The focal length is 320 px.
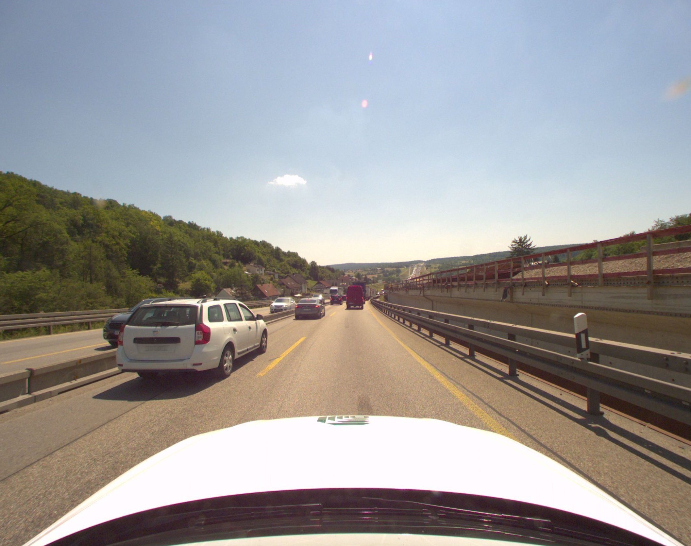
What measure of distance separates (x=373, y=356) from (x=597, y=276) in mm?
9234

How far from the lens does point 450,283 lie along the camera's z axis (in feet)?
89.4

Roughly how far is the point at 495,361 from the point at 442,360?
62.3 inches

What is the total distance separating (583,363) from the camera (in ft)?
12.5

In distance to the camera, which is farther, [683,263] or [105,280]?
[105,280]

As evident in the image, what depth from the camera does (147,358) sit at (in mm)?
4619

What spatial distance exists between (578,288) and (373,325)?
29.4 ft

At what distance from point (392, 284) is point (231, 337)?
213 ft

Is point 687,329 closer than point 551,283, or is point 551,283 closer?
point 687,329

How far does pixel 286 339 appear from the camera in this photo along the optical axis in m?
11.3

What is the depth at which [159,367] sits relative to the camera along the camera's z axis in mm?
4650

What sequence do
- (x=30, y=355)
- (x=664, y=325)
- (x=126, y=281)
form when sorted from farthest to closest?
1. (x=126, y=281)
2. (x=664, y=325)
3. (x=30, y=355)

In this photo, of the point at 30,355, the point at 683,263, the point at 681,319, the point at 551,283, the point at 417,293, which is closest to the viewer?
the point at 30,355

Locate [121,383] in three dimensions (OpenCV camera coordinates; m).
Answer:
(-3.72, 1.80, 5.05)

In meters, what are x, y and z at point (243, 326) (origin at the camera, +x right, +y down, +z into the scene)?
(-2.29, 1.18, 6.97)

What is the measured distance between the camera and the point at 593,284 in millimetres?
11935

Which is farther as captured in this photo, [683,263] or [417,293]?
[417,293]

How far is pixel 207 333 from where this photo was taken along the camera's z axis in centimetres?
524

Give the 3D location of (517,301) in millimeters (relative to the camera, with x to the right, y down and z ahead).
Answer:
(9114, 1542, 16934)

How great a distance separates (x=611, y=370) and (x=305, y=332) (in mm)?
10952

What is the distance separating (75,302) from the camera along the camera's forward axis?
50536 millimetres

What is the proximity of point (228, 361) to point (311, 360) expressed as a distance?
6.88ft

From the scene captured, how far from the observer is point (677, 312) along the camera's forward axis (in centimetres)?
892
